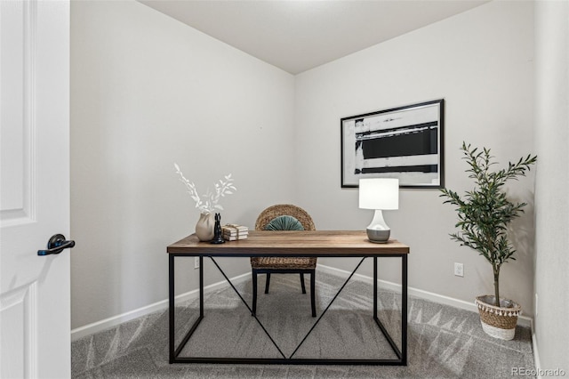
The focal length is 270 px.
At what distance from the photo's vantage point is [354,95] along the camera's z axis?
10.4ft

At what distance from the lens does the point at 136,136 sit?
2.24m

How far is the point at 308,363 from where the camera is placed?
167cm

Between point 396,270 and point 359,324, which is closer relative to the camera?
point 359,324

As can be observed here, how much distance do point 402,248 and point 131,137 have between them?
2176mm

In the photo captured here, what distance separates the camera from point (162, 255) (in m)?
2.43

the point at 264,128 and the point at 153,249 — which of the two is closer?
the point at 153,249

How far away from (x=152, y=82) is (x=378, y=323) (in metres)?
2.73

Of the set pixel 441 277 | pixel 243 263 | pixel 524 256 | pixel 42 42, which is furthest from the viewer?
pixel 243 263

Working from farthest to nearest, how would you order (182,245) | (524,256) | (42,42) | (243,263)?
(243,263)
(524,256)
(182,245)
(42,42)

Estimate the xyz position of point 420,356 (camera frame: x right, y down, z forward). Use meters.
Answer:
(0.87, 1.07, 1.74)

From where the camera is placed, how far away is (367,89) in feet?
9.98

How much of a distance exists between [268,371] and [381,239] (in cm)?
106

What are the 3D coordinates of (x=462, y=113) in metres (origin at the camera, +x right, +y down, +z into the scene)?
(1.58, -0.67, 2.40)

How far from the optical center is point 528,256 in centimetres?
209

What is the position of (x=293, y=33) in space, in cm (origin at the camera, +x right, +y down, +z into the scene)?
(9, -157, 274)

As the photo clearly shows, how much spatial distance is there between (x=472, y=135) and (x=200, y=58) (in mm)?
2628

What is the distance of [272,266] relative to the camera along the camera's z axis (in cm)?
227

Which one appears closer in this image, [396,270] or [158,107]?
[158,107]

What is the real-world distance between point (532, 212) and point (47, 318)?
2.90m

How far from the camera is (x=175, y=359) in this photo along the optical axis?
1684mm

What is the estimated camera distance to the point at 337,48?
305cm

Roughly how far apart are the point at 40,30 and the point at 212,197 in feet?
6.58
